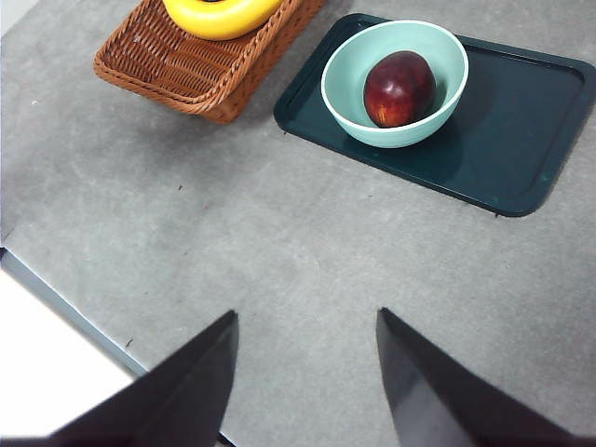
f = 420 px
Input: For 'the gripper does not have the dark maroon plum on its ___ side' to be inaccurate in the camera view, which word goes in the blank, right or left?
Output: Right
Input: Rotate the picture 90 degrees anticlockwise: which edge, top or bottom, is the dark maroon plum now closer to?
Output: Top
